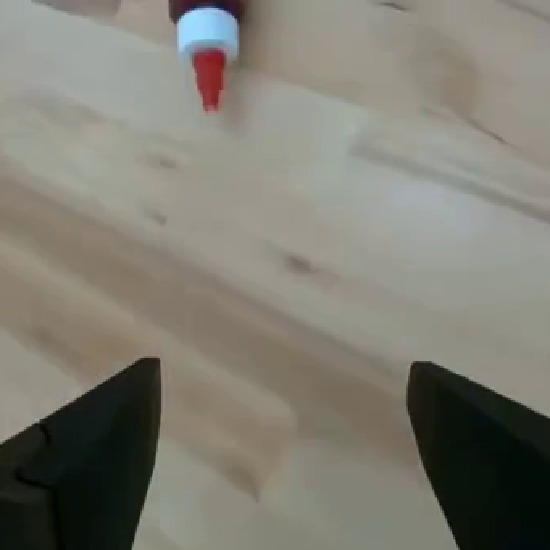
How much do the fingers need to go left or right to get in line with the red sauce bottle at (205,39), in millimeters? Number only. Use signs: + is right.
-24
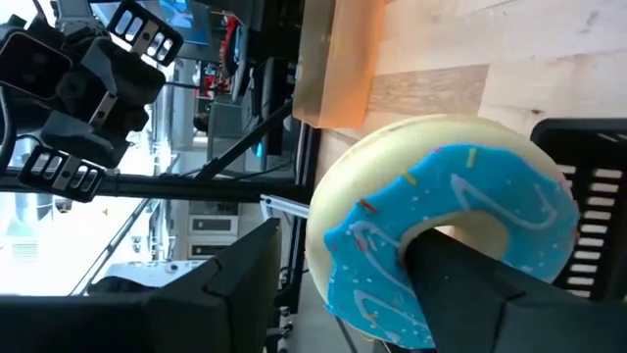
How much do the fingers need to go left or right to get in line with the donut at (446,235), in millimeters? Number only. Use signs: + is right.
27
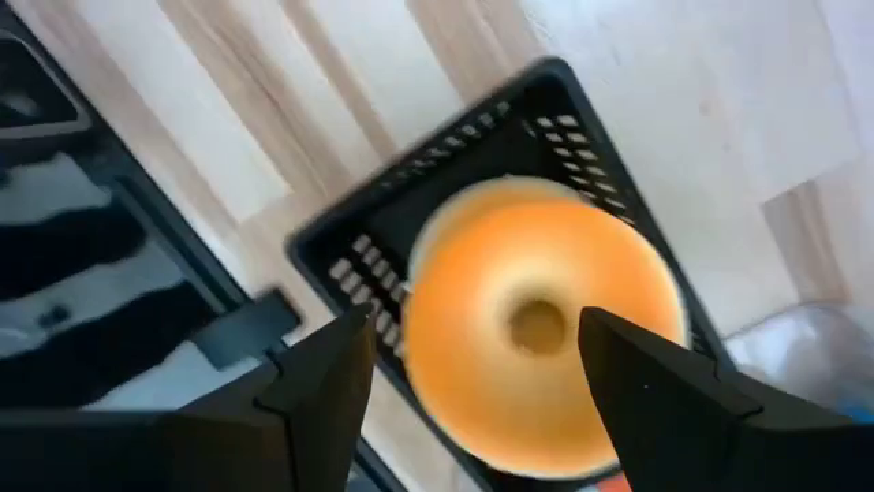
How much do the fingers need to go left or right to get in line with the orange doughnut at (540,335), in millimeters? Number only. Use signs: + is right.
17
